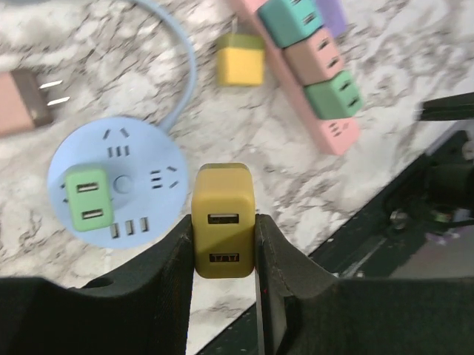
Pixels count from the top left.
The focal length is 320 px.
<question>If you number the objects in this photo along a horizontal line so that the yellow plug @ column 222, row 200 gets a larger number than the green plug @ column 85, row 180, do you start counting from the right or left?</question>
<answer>left</answer>
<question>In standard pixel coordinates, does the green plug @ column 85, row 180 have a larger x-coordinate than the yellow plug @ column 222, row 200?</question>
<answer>no</answer>
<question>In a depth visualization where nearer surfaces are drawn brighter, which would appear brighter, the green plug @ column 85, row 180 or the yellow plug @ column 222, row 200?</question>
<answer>the yellow plug</answer>
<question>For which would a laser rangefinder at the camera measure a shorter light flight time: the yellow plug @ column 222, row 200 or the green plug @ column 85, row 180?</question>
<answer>the yellow plug</answer>
